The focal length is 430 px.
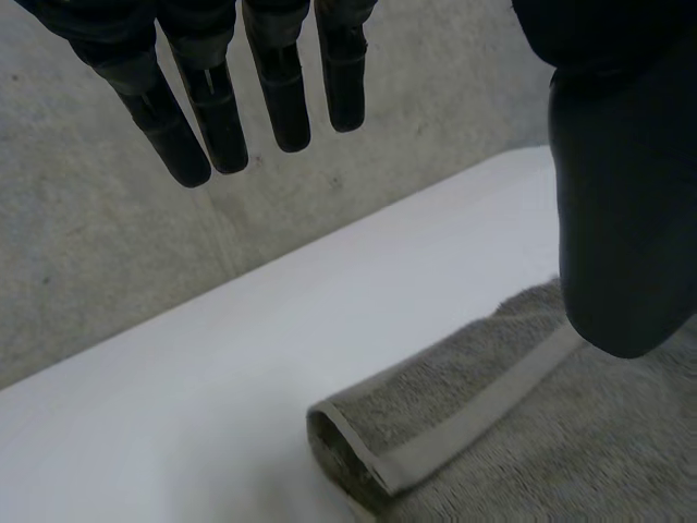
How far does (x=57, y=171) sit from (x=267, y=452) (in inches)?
16.99

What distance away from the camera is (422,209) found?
0.71 metres

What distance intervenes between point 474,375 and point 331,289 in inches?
10.71

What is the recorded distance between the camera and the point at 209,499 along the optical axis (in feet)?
0.89

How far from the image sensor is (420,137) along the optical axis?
79.5cm

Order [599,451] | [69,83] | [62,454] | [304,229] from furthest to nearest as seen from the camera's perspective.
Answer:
[304,229] > [69,83] > [62,454] > [599,451]

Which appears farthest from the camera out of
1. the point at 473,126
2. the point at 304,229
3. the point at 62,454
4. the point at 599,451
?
the point at 473,126

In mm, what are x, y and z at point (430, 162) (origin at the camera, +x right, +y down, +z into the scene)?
(156, -196, 819)

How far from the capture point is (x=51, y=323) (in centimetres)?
52.7

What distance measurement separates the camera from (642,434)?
0.21 m

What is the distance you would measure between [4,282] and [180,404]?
0.30 metres

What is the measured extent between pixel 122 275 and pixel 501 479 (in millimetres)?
525

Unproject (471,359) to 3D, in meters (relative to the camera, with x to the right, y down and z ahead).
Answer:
(0.079, 0.061, 0.278)

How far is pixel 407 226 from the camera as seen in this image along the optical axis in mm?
653

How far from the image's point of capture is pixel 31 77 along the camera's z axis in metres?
0.47

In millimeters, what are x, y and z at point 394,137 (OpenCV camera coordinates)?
(81, -227, 763)

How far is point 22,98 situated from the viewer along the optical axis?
47.3 cm

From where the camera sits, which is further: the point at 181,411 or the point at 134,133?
the point at 134,133

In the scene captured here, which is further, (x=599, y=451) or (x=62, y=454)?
(x=62, y=454)

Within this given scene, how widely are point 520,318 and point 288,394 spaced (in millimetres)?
188

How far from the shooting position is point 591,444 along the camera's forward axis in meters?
0.21

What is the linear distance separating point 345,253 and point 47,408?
0.39 metres

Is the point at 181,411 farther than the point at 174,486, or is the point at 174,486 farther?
the point at 181,411
